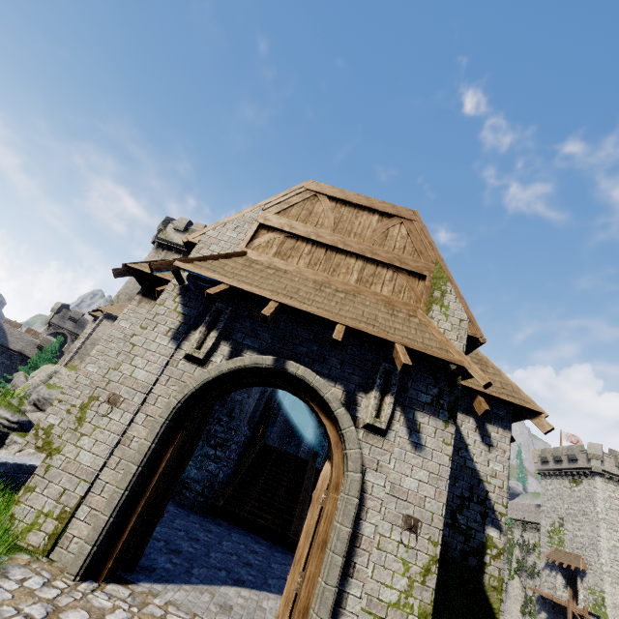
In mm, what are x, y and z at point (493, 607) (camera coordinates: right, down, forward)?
(4025, 6519, 6762)

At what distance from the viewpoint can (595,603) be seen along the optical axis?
32656mm

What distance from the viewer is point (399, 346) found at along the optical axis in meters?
5.43

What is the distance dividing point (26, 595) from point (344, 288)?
6.47 metres

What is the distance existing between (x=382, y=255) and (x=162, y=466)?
20.2ft

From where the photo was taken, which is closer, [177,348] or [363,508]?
[363,508]

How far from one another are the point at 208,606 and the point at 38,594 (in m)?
2.48

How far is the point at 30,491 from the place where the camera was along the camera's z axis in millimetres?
4805

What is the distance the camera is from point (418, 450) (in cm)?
538

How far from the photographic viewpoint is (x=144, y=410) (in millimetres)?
5504

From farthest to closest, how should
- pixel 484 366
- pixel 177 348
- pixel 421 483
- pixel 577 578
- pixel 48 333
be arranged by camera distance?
1. pixel 48 333
2. pixel 577 578
3. pixel 484 366
4. pixel 177 348
5. pixel 421 483

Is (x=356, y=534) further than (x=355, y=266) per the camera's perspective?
No

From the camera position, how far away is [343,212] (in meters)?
8.16

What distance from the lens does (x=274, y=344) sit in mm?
6227

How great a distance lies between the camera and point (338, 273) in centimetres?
722

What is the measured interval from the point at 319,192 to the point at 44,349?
158ft

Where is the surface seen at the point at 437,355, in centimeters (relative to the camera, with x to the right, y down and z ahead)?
(224, 80, 540)

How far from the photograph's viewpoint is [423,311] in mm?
6723

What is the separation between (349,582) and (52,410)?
27.5 feet

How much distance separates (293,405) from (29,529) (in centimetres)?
3369

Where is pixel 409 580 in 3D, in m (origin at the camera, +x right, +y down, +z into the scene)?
(1.46, 3.97, 4.53)

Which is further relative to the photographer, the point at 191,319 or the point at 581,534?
the point at 581,534

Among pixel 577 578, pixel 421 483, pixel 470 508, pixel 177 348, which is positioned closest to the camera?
pixel 421 483
